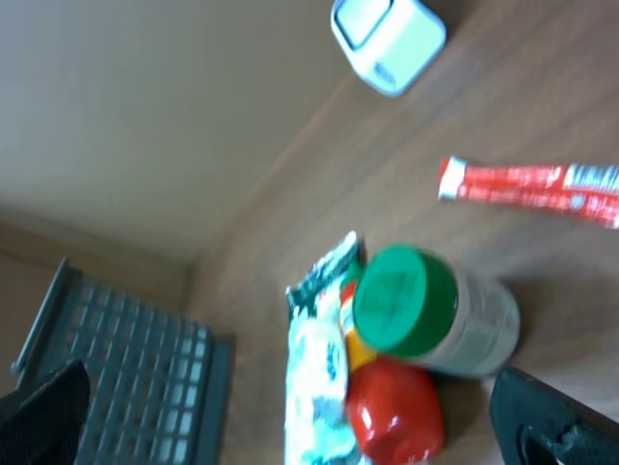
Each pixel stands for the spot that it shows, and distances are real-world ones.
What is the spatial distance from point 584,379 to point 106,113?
0.761 meters

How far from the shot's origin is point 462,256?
12.73 inches

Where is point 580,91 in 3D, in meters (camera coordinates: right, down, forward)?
(0.180, -0.094, 0.284)

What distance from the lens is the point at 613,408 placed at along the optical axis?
0.209m

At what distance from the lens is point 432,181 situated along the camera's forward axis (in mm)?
384

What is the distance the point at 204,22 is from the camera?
57.9 centimetres

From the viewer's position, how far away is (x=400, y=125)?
1.522ft

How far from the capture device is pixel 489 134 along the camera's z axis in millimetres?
343

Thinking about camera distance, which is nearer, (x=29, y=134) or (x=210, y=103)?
(x=210, y=103)

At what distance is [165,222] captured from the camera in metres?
1.000

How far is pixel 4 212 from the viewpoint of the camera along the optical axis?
971 millimetres

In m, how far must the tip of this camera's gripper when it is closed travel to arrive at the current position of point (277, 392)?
0.429

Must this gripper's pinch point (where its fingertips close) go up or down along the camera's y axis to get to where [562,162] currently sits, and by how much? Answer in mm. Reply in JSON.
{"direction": "up", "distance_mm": 80}

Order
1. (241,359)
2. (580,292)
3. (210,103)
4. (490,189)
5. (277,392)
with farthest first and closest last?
(210,103), (241,359), (277,392), (490,189), (580,292)

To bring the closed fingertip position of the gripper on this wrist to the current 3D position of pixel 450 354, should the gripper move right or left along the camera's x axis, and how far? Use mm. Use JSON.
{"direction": "right", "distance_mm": 84}

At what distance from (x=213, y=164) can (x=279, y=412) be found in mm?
510

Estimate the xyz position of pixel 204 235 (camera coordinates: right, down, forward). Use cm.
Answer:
(-26.5, 0.8, 104.3)

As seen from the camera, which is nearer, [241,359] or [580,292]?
[580,292]

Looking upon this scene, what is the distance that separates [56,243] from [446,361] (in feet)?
3.443

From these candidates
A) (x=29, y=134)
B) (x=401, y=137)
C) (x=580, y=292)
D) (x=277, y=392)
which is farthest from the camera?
(x=29, y=134)

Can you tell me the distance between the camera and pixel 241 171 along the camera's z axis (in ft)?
2.751

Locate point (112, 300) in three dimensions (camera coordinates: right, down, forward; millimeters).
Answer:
(-281, 97, 582)

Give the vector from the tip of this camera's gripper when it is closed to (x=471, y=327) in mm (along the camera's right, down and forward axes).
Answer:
(95, 18, 142)

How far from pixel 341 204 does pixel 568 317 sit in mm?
307

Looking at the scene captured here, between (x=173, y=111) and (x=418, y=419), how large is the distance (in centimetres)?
63.6

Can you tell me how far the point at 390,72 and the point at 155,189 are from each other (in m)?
0.607
